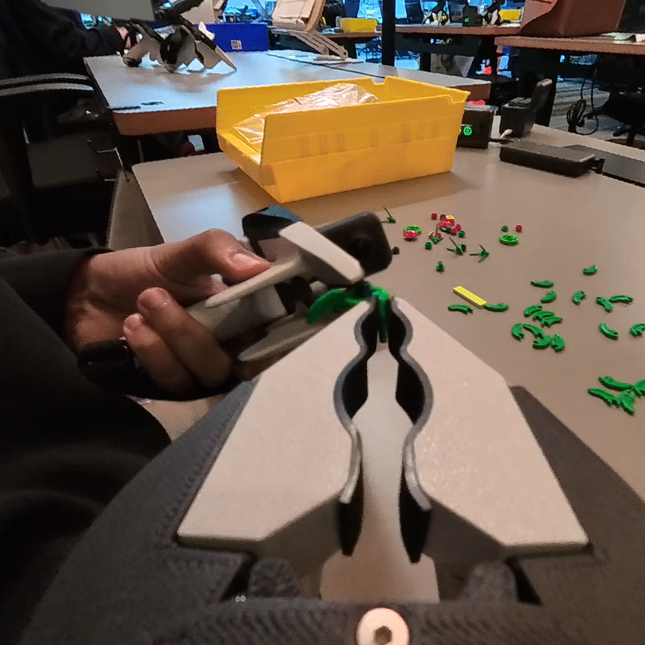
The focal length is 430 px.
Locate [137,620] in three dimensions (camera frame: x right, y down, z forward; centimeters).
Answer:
(-2.3, 3.8, 5.8)

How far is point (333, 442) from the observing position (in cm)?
8.0

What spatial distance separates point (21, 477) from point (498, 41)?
262.0 cm

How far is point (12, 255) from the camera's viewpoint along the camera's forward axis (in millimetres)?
272

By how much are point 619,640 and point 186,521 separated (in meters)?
0.06

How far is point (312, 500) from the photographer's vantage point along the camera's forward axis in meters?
0.07

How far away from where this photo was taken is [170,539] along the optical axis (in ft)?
0.22

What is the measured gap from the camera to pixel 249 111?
26.36 inches

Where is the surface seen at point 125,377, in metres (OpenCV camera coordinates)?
(-0.094, 0.028, 0.230)

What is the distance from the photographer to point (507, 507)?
0.209ft

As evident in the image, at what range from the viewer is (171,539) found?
6.7 cm

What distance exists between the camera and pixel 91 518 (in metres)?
0.18

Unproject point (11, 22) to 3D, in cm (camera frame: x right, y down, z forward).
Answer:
(-110.1, -108.6, 181.6)

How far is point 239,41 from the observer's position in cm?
193.4

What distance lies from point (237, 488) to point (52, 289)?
0.23m
